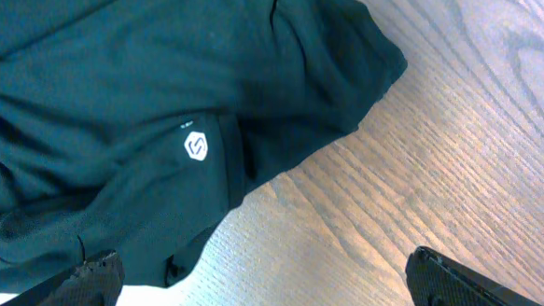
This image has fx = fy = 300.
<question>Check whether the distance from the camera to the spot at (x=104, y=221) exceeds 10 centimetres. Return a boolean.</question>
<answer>true</answer>
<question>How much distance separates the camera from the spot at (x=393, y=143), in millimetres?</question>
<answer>267 millimetres</answer>
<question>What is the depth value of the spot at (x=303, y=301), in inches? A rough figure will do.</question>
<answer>10 inches</answer>
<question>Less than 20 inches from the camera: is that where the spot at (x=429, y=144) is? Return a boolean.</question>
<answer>true</answer>
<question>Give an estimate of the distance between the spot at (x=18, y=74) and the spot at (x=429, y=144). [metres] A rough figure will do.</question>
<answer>0.34 metres</answer>
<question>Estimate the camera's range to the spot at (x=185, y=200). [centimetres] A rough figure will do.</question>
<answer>21 centimetres</answer>
